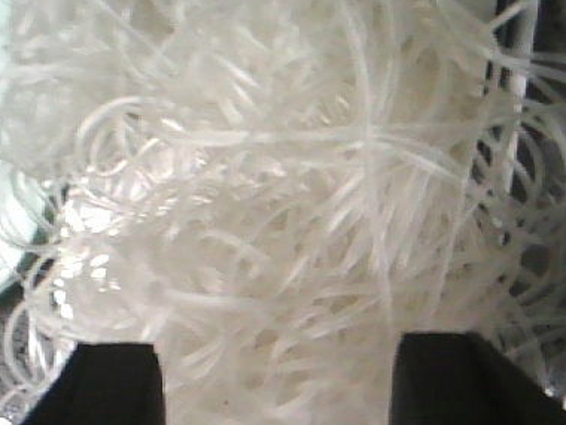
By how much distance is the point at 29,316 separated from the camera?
0.979ft

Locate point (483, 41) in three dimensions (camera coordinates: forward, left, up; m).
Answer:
(0.193, -0.052, 0.045)

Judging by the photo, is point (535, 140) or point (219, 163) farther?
point (535, 140)

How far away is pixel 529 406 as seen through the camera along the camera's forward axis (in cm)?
8.6

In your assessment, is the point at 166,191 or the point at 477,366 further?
the point at 166,191

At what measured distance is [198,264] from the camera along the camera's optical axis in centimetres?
17.9

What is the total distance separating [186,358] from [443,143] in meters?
0.078

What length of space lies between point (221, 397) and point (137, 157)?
0.067 m

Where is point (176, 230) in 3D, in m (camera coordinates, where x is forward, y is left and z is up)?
(0.184, 0.027, -0.004)

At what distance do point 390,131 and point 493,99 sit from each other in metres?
0.033

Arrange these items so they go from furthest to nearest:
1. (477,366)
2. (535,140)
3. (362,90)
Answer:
1. (535,140)
2. (362,90)
3. (477,366)

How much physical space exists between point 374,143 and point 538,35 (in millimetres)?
86

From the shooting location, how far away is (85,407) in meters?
0.090

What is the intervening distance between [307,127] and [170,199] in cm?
4.1

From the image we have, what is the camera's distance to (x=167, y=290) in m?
0.180

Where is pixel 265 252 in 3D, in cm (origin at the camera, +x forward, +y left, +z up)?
(17.4, 0.4, -1.0)

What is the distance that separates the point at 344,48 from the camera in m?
0.172

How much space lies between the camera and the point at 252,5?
0.587ft

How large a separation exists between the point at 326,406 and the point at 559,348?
88 millimetres

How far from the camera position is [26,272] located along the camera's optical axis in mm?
284

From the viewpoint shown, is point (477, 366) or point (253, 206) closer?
point (477, 366)

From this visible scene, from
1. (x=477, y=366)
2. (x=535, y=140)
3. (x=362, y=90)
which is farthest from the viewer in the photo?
(x=535, y=140)

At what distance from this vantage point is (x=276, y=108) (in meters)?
0.178
